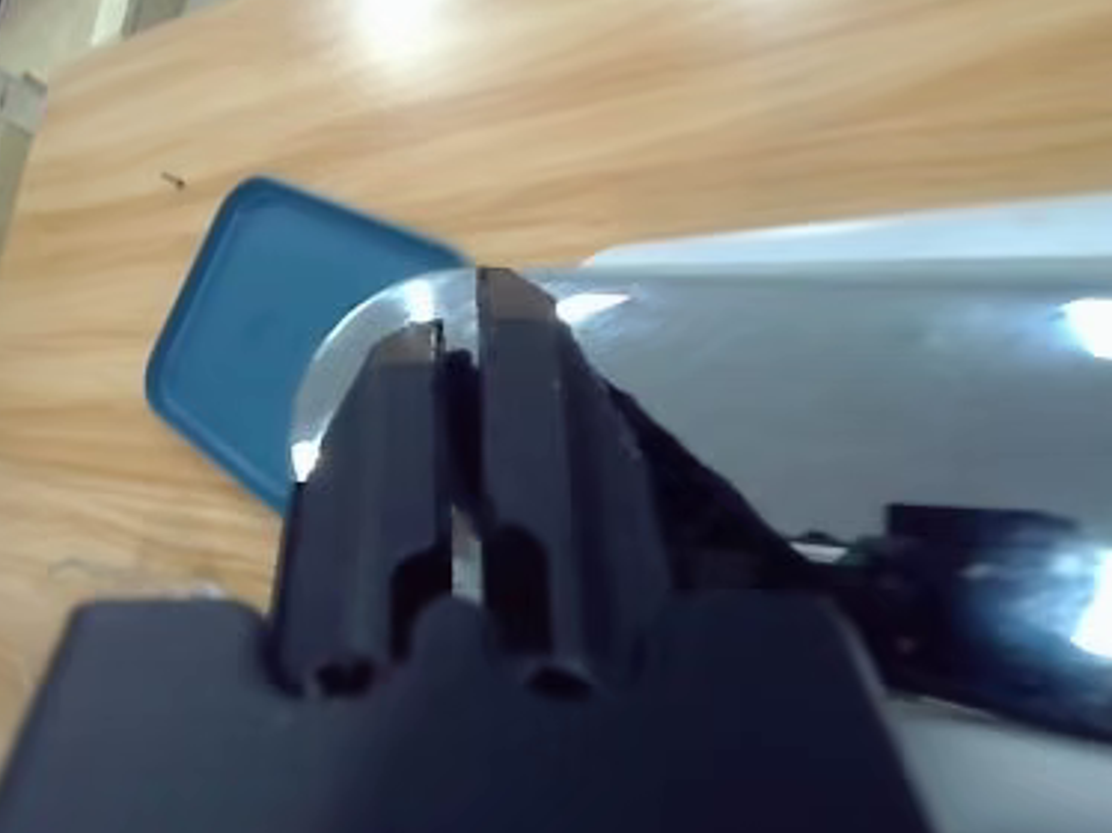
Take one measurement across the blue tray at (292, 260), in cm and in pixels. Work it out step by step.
Real size ≈ 17.6 cm
Opposite edges: (188, 440), (358, 214)
Size in pixels = √((358 - 188)² + (440 - 214)²) = 283 px
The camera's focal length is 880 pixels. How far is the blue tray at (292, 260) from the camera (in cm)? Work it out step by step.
Depth = focal length · real size / size in pixels = 880 · 17.6 / 283 = 54.7 cm
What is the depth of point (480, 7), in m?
0.504
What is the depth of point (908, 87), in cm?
34.4
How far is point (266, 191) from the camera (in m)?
0.564
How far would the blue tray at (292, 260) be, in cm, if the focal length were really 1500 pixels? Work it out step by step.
Depth = focal length · real size / size in pixels = 1500 · 17.6 / 283 = 93.3 cm
